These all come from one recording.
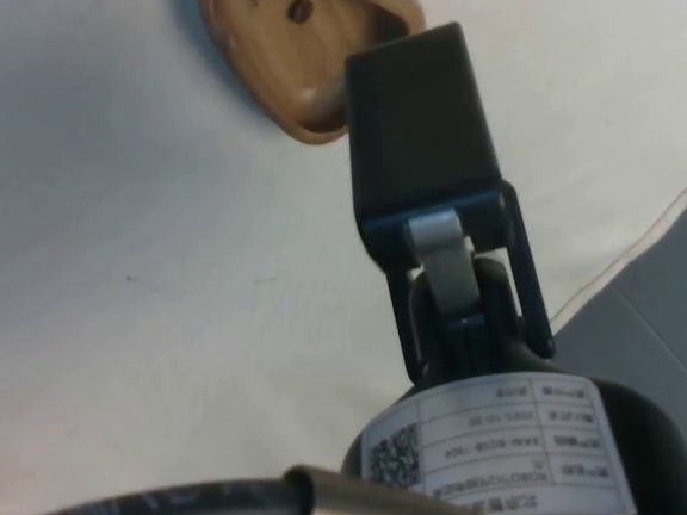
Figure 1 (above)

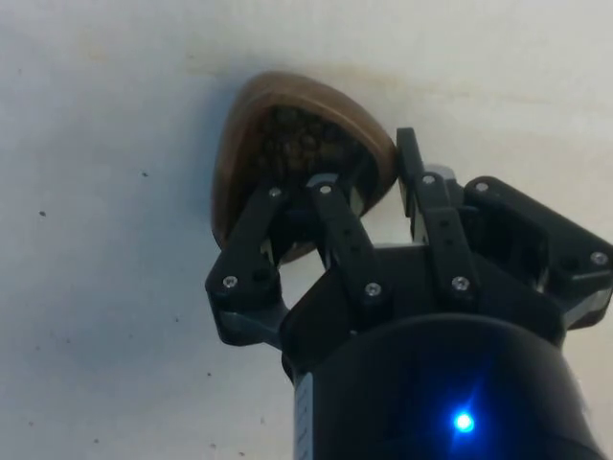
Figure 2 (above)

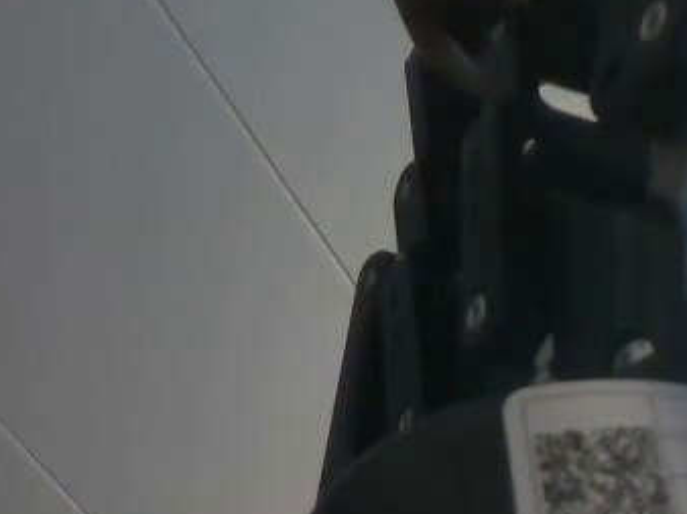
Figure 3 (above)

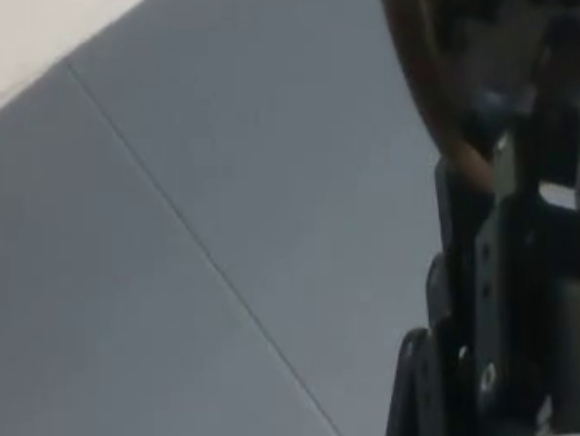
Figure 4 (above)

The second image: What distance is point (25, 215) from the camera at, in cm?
30 cm.
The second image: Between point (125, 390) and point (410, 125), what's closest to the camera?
Point (410, 125).
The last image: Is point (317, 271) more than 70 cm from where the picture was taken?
Yes.
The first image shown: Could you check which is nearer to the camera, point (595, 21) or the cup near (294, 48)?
The cup near (294, 48).
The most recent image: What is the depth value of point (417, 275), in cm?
118 cm.
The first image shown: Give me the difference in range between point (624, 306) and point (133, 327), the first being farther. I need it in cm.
80 cm.
